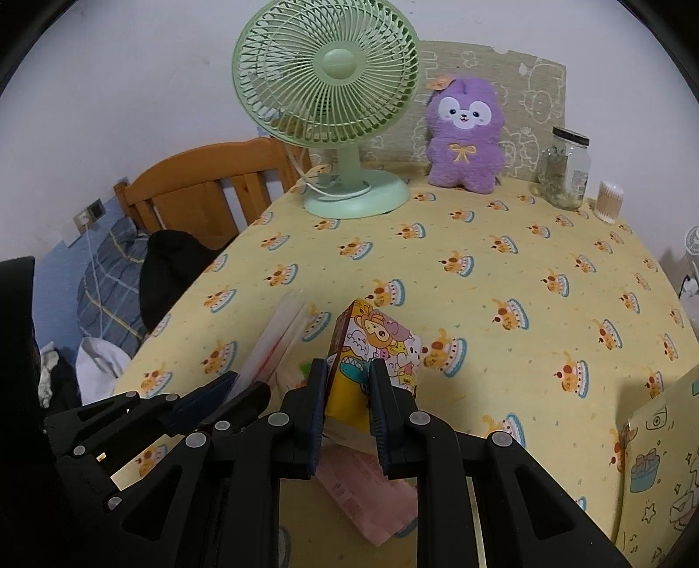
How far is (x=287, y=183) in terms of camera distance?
0.59m

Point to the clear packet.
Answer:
[280,341]

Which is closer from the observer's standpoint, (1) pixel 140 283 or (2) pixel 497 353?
(2) pixel 497 353

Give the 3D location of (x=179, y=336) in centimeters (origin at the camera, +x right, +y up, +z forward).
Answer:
(-17.8, -3.9, 24.5)

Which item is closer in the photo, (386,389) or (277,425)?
(277,425)

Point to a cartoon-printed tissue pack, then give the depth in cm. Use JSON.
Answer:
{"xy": [375, 345], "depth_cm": 13.5}

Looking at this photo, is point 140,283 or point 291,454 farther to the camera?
point 140,283

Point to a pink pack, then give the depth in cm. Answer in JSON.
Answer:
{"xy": [366, 494], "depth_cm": 12.3}

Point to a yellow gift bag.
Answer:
(655, 459)

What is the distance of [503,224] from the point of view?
317 mm

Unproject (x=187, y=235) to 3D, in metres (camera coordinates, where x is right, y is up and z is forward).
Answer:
(-0.455, 0.184, 0.656)

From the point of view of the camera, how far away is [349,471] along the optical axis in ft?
0.44

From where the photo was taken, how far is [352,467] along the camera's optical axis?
0.14 m

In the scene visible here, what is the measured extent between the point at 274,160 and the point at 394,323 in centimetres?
56.3

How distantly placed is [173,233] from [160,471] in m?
0.75

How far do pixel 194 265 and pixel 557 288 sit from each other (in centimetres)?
81.3

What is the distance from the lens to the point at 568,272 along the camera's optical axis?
23.4 cm

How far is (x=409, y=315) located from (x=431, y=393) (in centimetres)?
7.6

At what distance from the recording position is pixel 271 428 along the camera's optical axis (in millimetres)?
73

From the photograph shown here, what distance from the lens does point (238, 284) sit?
293 millimetres

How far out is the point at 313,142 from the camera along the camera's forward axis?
27.6 centimetres
